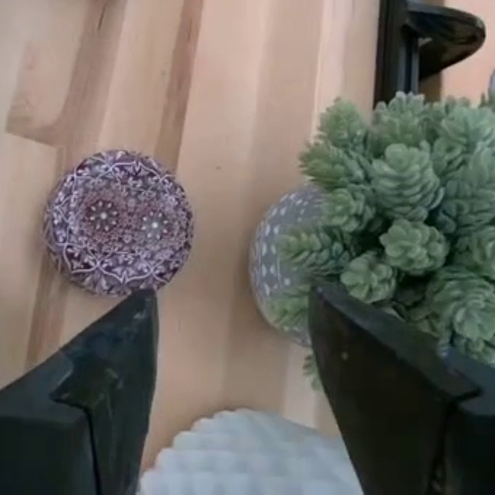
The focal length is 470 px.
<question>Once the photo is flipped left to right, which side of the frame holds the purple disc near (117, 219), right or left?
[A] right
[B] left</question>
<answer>A</answer>
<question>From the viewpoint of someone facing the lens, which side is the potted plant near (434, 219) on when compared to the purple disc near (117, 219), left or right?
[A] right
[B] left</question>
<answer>B</answer>
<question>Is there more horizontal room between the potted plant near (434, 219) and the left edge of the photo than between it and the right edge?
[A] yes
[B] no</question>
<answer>A</answer>
